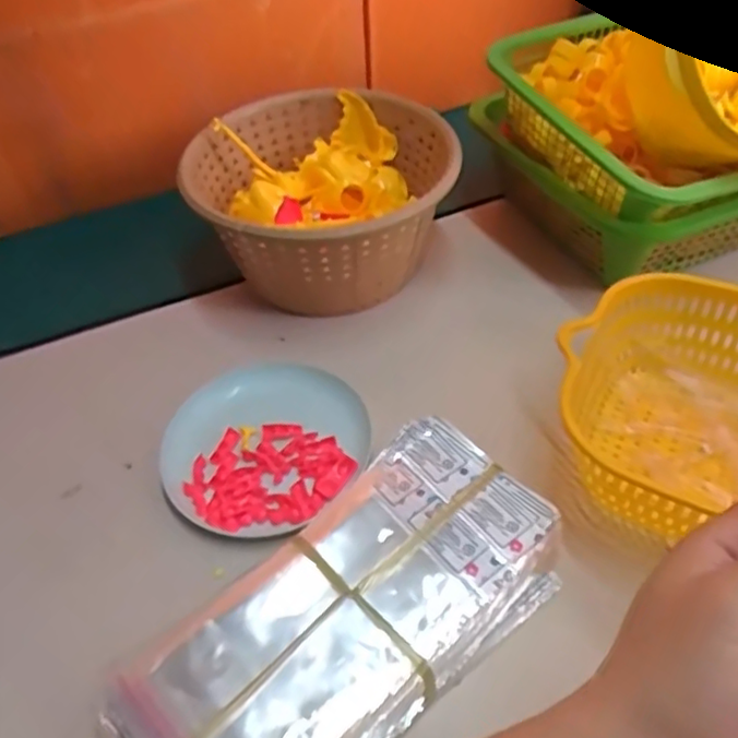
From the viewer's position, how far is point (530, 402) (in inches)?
20.59

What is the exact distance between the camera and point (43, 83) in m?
0.63

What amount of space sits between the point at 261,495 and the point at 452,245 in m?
0.31

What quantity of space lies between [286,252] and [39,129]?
323 mm

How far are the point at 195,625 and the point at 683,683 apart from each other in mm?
254

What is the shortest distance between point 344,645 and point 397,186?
1.355 ft

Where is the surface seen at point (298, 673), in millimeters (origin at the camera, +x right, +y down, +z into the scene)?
(-37, 159, 353)

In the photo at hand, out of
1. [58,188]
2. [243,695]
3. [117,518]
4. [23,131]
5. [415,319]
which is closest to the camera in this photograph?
[243,695]

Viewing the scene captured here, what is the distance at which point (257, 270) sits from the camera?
552mm

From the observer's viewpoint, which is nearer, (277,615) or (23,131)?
(277,615)

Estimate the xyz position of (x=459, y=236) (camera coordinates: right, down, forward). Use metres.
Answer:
(0.087, -0.128, 0.653)

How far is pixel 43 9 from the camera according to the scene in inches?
23.32

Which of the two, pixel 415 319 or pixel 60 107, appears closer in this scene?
pixel 415 319

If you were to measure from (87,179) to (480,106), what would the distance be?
42.9 centimetres

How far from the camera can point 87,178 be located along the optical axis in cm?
74.1

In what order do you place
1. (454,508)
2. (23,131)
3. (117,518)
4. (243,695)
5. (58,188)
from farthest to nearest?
(58,188), (23,131), (117,518), (454,508), (243,695)

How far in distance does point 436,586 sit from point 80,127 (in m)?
0.57

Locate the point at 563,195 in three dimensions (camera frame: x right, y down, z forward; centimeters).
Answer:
(16.3, -14.4, 56.4)

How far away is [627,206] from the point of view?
1.645 ft

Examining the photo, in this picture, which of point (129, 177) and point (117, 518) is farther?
point (129, 177)

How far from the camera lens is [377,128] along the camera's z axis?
627 mm

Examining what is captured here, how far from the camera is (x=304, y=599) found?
378mm

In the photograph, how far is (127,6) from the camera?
624 millimetres
